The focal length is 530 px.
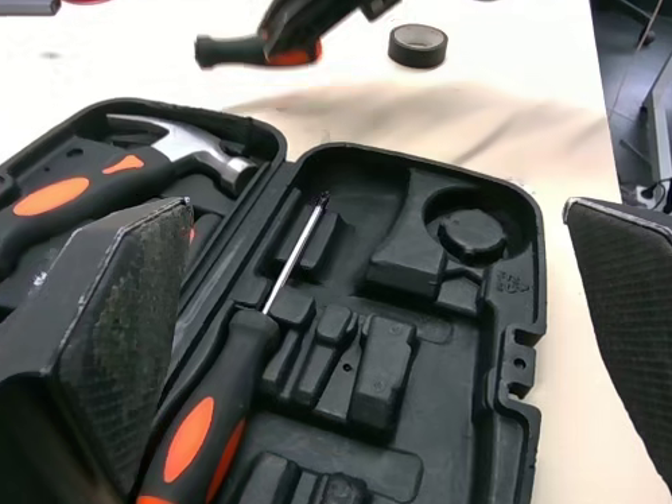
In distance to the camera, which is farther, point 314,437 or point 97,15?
point 97,15

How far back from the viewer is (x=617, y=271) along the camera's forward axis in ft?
0.268

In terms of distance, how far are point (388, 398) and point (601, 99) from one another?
1.176 feet

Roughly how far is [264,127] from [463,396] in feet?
0.590

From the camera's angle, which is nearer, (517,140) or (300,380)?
(300,380)

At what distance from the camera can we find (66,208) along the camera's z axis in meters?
0.250

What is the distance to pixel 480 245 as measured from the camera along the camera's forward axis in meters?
0.268

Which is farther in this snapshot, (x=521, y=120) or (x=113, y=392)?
(x=521, y=120)

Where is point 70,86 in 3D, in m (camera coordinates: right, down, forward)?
(-0.203, -0.126, 0.411)

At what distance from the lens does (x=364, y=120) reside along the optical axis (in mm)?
386

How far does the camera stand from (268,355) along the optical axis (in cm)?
21.7

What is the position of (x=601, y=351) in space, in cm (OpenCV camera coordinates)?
(4.5, 1.7, 8.7)

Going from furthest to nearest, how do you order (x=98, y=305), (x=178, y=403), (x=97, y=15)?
1. (x=97, y=15)
2. (x=178, y=403)
3. (x=98, y=305)

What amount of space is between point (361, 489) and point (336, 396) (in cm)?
3.8

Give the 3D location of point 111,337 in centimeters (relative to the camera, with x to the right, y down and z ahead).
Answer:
(-2.8, 1.1, 6.6)

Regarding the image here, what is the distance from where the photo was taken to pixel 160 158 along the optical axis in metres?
0.284

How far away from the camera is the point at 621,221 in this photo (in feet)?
0.264

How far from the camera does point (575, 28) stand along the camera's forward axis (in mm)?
534

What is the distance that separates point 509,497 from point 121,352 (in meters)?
0.155

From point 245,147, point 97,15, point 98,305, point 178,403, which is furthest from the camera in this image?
point 97,15

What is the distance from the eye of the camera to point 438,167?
292mm

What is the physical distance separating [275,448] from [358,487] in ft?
0.122

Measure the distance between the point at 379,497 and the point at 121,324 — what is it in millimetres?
153
